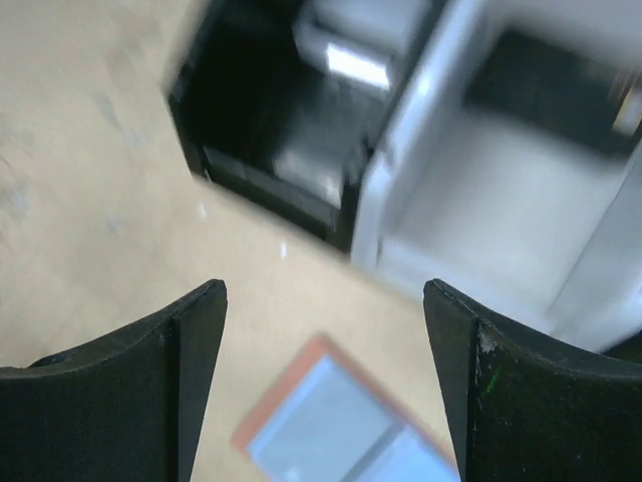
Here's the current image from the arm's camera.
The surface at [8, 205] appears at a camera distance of 35.4 centimetres.
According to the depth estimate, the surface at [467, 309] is 11.0 centimetres from the camera.
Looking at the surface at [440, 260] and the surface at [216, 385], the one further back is the surface at [216, 385].
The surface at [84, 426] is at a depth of 6.4 centimetres.
